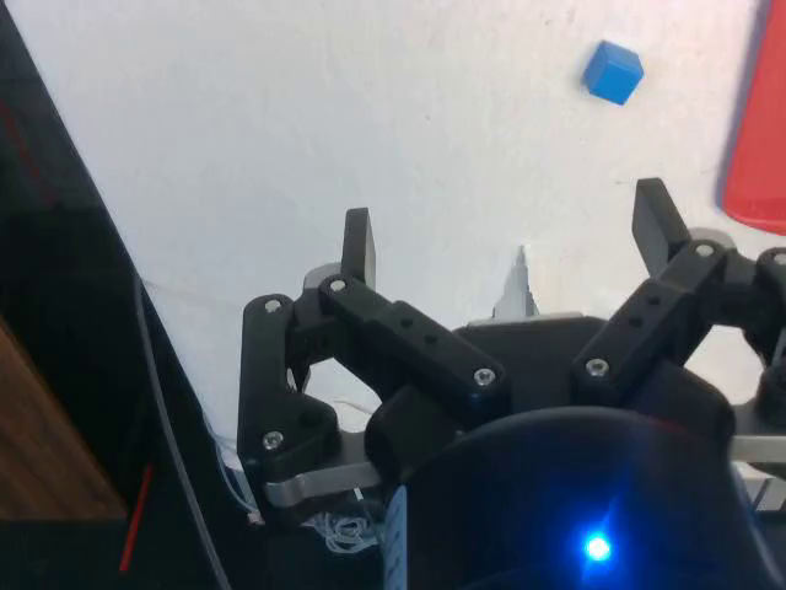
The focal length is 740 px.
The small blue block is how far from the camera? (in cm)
53.6 cm

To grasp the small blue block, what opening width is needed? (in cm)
3.8 cm

